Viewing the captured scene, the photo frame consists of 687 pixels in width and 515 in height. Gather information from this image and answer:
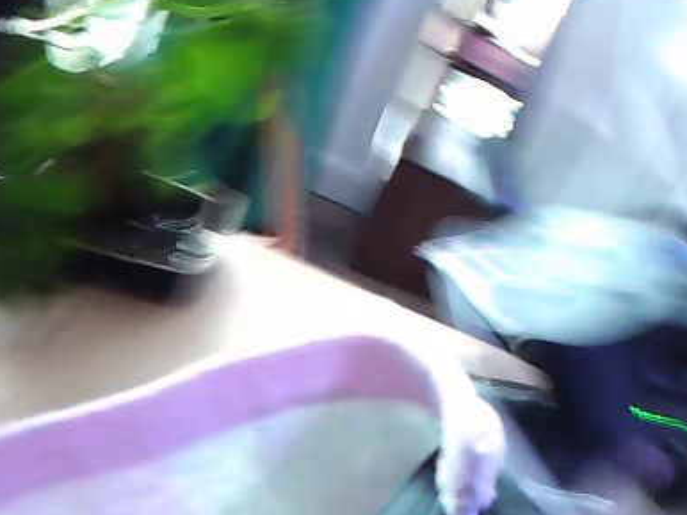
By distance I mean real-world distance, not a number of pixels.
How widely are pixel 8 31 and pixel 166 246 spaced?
0.225 meters

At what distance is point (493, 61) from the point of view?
7.923 feet

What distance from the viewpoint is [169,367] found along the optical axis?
63.6cm

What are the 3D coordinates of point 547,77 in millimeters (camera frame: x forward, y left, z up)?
(1401, -357, 316)

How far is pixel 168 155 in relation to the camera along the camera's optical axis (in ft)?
2.288

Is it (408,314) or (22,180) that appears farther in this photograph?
(408,314)

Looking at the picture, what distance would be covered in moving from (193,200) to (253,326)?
0.124m

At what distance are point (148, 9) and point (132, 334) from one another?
0.242 metres

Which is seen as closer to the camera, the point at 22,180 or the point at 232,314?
the point at 22,180

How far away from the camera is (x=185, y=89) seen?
2.215ft

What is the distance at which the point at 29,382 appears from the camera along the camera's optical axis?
0.585m

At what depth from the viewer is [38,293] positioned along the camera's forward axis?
0.657m

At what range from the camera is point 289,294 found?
754 mm

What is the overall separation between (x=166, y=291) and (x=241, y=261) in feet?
0.343

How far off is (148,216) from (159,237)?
0.084ft

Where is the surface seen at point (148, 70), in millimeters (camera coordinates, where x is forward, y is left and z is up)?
(628, 143, 138)

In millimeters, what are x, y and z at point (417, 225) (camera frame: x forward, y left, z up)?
(2193, -201, 88)

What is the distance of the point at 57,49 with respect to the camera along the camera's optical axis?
0.539 meters

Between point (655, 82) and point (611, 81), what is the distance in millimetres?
73

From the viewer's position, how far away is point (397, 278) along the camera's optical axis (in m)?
2.280
